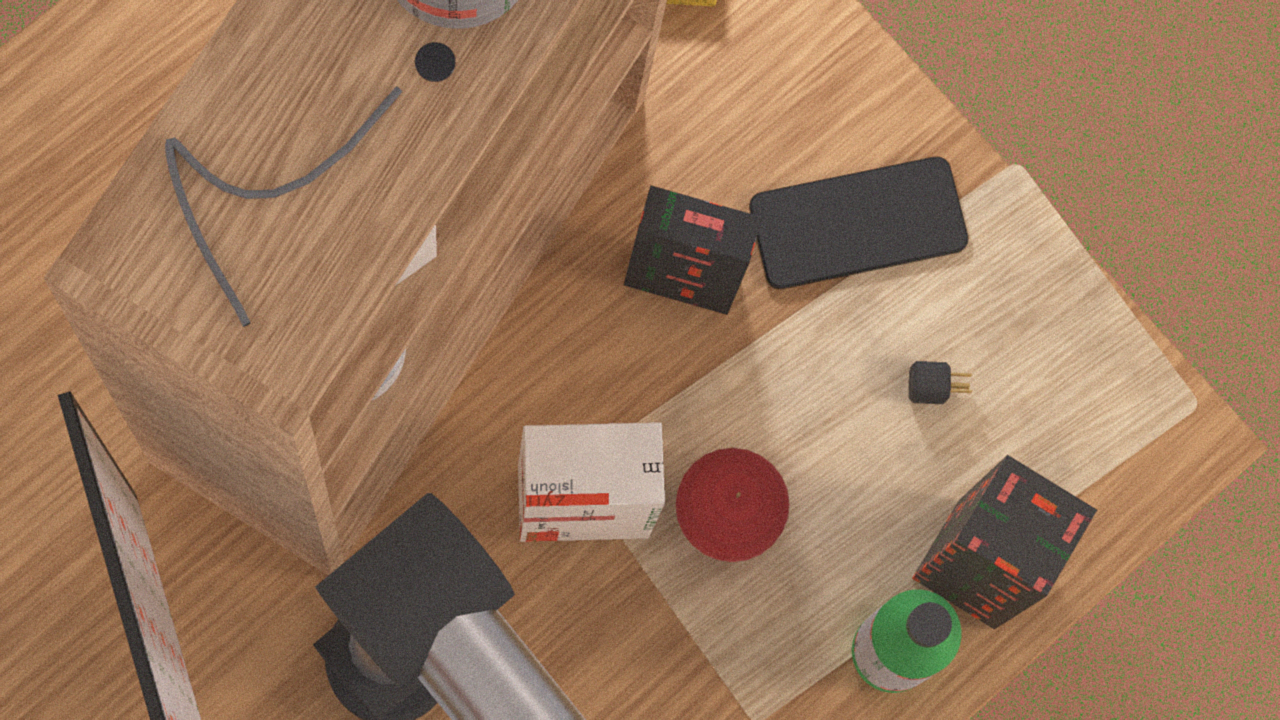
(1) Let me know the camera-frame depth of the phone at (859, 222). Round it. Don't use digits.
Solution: two hundred twenty-five centimetres
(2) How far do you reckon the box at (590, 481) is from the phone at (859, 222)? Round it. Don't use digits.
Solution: thirty-five centimetres
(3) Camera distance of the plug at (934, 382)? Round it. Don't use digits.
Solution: two hundred twenty-one centimetres
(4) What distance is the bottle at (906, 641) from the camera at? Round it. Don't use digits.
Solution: two hundred four centimetres
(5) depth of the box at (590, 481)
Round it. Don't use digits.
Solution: two hundred four centimetres
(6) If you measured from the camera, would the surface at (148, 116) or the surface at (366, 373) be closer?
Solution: the surface at (366, 373)
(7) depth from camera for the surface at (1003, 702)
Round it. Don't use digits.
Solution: two hundred eighty-seven centimetres
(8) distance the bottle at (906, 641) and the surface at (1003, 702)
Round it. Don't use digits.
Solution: eighty-six centimetres
